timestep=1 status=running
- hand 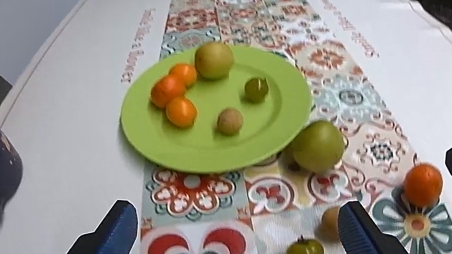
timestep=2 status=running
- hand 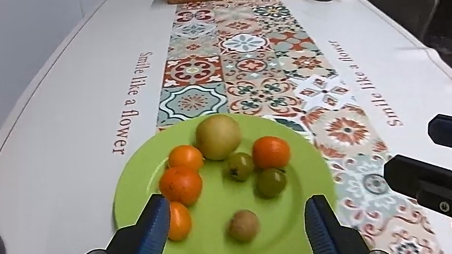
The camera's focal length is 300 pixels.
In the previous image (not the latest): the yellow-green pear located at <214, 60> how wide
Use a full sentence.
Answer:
The yellow-green pear located at <214, 60> is approximately 50 millimetres in width.
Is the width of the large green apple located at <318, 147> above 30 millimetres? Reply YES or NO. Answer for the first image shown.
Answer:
YES
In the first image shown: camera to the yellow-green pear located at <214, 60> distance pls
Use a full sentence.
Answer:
The photo places the yellow-green pear located at <214, 60> at a depth of 359 millimetres.
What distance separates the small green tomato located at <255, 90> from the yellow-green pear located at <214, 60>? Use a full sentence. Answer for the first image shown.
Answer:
A straight line from the small green tomato located at <255, 90> to the yellow-green pear located at <214, 60> would be 67 millimetres long.
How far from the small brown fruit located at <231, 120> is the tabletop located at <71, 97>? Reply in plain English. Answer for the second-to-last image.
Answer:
Straight-line distance, the tabletop located at <71, 97> to the small brown fruit located at <231, 120>: 258 millimetres.
